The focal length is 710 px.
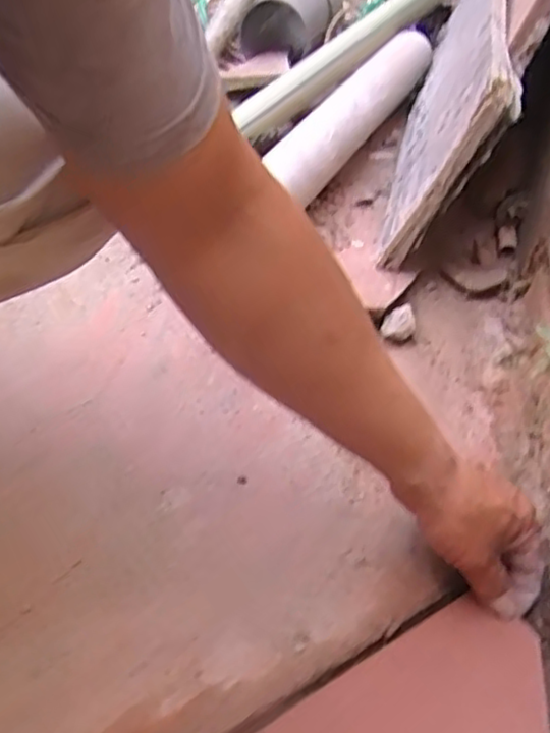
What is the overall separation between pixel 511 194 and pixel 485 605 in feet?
1.652

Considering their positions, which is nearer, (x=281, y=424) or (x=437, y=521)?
(x=437, y=521)

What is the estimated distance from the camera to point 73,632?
45.4cm

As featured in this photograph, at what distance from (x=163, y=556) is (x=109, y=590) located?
0.044 meters

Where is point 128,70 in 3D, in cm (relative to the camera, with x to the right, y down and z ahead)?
(-5.7, -11.6, 28.2)

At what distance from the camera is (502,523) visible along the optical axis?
462mm

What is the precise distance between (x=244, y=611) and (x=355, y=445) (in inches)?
5.53

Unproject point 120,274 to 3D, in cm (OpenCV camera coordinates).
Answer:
(-16.1, -9.5, 73.9)

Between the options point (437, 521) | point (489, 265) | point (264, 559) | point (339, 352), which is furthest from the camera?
point (489, 265)

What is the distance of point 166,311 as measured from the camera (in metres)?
0.703

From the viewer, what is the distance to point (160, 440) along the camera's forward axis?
23.08 inches

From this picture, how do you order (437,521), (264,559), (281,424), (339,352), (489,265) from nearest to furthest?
(339,352) < (437,521) < (264,559) < (281,424) < (489,265)

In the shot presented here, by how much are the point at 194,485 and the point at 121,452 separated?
0.222 feet

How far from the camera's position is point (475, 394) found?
64.6 cm

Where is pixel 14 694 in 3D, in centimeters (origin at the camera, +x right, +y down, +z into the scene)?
(-16.0, 20.2, 42.2)

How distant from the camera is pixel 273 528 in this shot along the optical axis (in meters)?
0.529

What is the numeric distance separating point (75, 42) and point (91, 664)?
0.359m

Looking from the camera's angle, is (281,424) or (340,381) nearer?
(340,381)

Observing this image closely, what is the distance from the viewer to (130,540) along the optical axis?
0.506 meters

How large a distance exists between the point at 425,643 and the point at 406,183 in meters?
0.490

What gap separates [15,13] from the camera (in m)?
0.263

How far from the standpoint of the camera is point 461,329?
72.0cm
